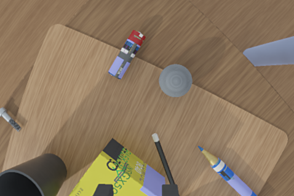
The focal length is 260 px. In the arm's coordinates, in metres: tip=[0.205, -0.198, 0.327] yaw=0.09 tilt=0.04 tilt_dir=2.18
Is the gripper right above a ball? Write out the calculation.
Ball: at (175, 80)
Spot straight below the gripper: (153, 120)
Offset right in the picture ≈ 0.031 m
Offset up in the picture ≈ 0.058 m
Picture right, in the arm's axes = (cos(yaw), sin(yaw)) = (cos(0.09), sin(0.09)) = (0.996, 0.090)
Picture up, in the arm's axes = (-sin(yaw), cos(yaw)) = (-0.090, 0.996)
Move = offset right × picture right + offset up × picture up = 0.031 × (0.996, 0.090) + 0.058 × (-0.090, 0.996) = (0.026, 0.061) m
Target = tip + move = (0.205, -0.198) + (0.026, 0.061) = (0.231, -0.137) m
Distance to move = √(0.026² + 0.061²) = 0.066 m
Lined up (within 0.02 m)? 0.066 ≥ 0.02, so no
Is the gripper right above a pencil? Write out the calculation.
Pencil: at (163, 158)
Spot straight below the gripper: (153, 120)
Offset right in the picture ≈ 0.015 m
Offset up in the picture ≈ -0.058 m
Picture right, in the arm's axes = (cos(yaw), sin(yaw)) = (cos(0.09), sin(0.09)) = (0.996, 0.090)
Picture up, in the arm's axes = (-sin(yaw), cos(yaw)) = (-0.090, 0.996)
Move = offset right × picture right + offset up × picture up = 0.015 × (0.996, 0.090) + (-0.058) × (-0.090, 0.996) = (0.020, -0.056) m
Target = tip + move = (0.205, -0.198) + (0.020, -0.056) = (0.225, -0.254) m
Distance to move = √(0.020² + (-0.056)²) = 0.059 m
Lined up (within 0.02 m)? 0.059 ≥ 0.02, so no
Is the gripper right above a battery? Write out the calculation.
Battery: at (127, 54)
Spot straight below the gripper: (153, 120)
Offset right in the picture ≈ -0.035 m
Offset up in the picture ≈ 0.095 m
Picture right, in the arm's axes = (cos(yaw), sin(yaw)) = (cos(0.09), sin(0.09)) = (0.996, 0.090)
Picture up, in the arm's axes = (-sin(yaw), cos(yaw)) = (-0.090, 0.996)
Move = offset right × picture right + offset up × picture up = -0.035 × (0.996, 0.090) + 0.095 × (-0.090, 0.996) = (-0.043, 0.091) m
Target = tip + move = (0.205, -0.198) + (-0.043, 0.091) = (0.162, -0.107) m
Distance to move = √((-0.043)² + 0.091²) = 0.101 m
Lined up (within 0.02 m)? 0.101 ≥ 0.02, so no
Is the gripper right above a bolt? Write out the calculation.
Bolt: at (8, 118)
Spot straight below the gripper: (153, 120)
Offset right in the picture ≈ -0.233 m
Offset up in the picture ≈ 0.006 m
Picture right, in the arm's axes = (cos(yaw), sin(yaw)) = (cos(0.09), sin(0.09)) = (0.996, 0.090)
Picture up, in the arm's axes = (-sin(yaw), cos(yaw)) = (-0.090, 0.996)
Move = offset right × picture right + offset up × picture up = -0.233 × (0.996, 0.090) + 0.006 × (-0.090, 0.996) = (-0.233, -0.015) m
Target = tip + move = (0.205, -0.198) + (-0.233, -0.015) = (-0.028, -0.213) m
Distance to move = √((-0.233)² + (-0.015)²) = 0.233 m
Lined up (within 0.02 m)? 0.233 ≥ 0.02, so no
